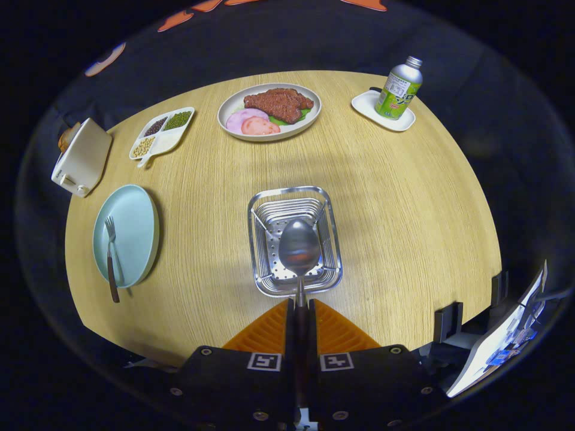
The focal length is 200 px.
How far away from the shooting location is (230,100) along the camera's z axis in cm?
34.8

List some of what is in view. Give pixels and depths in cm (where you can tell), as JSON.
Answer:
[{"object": "table", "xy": [405, 197], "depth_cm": 27.5}, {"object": "wire cutlery holder", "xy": [272, 203]}, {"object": "pale blue plate", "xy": [139, 215], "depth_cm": 28.6}, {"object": "spoon", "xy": [299, 251]}]

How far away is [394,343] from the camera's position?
0.20 meters

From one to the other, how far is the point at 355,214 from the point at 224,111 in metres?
0.35

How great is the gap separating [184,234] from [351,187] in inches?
10.82

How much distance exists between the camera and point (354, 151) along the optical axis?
306 millimetres

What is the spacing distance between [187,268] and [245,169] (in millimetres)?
201

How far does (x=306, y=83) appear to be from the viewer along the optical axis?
15.39 inches

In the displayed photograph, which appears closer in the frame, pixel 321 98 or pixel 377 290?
pixel 377 290

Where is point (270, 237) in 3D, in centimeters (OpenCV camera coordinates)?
(-2.3, 3.4, 26.3)

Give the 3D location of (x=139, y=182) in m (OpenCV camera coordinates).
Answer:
(-0.315, -0.082, 0.323)

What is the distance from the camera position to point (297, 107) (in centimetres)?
31.4

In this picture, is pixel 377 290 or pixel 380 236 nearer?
pixel 377 290

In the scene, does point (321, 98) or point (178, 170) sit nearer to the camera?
point (178, 170)

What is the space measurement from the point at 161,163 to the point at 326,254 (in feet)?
1.22

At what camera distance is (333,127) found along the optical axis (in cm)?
32.6

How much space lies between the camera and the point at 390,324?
21.7 cm

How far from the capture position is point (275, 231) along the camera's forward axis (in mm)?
265
